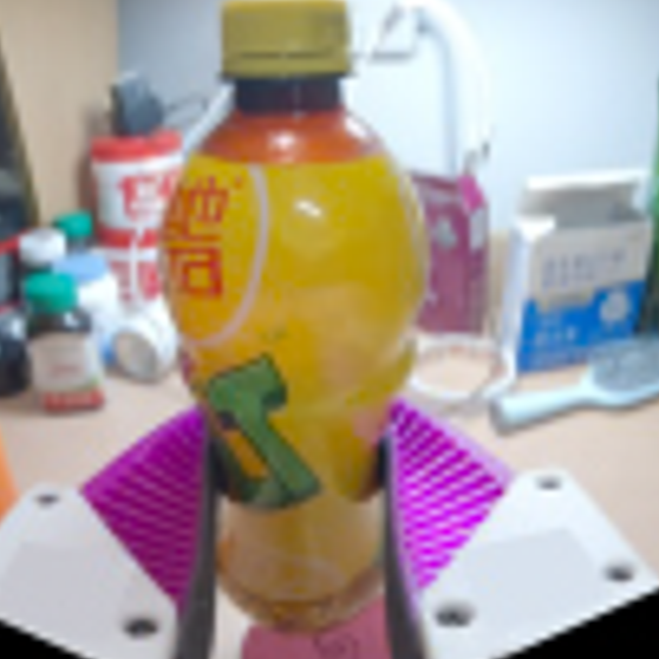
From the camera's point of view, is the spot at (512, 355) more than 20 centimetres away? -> yep
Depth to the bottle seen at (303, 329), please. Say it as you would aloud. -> nine centimetres
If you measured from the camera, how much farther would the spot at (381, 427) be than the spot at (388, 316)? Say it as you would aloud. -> two centimetres
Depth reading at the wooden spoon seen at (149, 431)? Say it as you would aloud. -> no wooden spoon in view
